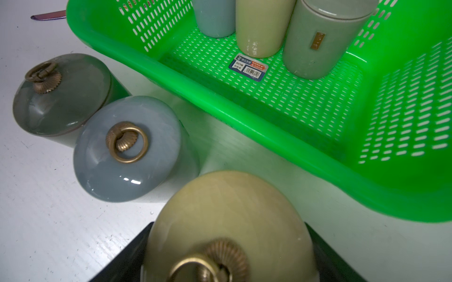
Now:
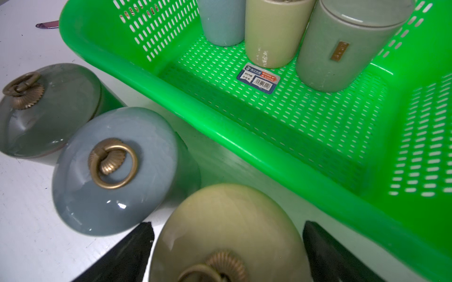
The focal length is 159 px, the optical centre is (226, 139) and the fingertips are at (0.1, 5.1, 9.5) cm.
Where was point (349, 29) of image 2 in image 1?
[324, 20]
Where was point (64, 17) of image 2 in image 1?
[70, 8]
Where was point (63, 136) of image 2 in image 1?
[78, 119]
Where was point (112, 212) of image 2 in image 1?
[125, 184]
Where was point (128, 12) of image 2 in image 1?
[126, 5]
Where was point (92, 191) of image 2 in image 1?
[110, 165]
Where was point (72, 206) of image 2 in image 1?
[92, 180]
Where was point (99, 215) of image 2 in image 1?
[114, 187]
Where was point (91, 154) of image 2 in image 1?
[109, 134]
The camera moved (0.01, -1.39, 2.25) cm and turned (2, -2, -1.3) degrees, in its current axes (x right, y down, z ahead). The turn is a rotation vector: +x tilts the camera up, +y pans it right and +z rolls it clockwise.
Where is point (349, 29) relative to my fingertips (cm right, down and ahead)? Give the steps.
Match in image 1: (324, 20)
Lens distortion: small
Corrected for the turn = (324, 20) rotated by (-2, 2, 1.3) degrees = (332, 28)
Parallax in x = 332 - 349 = -17 px
Pixels from centre = 332 - 226 = 106 px
Depth = (focal length * move right - pixels from centre * move ahead) / parallax = (159 * 0.01 - 106 * 2.25) / (-17) = (1.59 - 238.5) / (-17) = -236.91 / (-17) = 13.9 cm
Right of the camera ~ 10.8 cm
Down from the camera ~ -9.1 cm
Offset = (right, down, depth) - fingertips = (10.8, -9.1, 13.9) - (0.1, 5.1, 9.5) = (10.7, -14.2, 4.4) cm
Between the fingers? no
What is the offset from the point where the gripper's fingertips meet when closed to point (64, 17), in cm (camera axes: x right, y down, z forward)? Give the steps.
Match in image 1: (70, 8)
Lens distortion: small
Corrected for the turn = (70, 8) rotated by (-2, 2, 1.3) degrees = (87, 18)
Parallax in x = 87 - 64 = 23 px
Pixels from centre = 87 - 226 = -139 px
Depth = (focal length * move right - pixels from centre * move ahead) / parallax = (159 * 0.01 - (-139) * 2.25) / 23 = (1.59 - (-312.75)) / 23 = 314.34 / 23 = 13.7 cm
Right of the camera ~ -14.0 cm
Down from the camera ~ -9.9 cm
Offset = (right, down, depth) - fingertips = (-14.0, -9.9, 13.7) - (0.1, 5.1, 9.5) = (-14.1, -15.0, 4.2) cm
Between the fingers? no
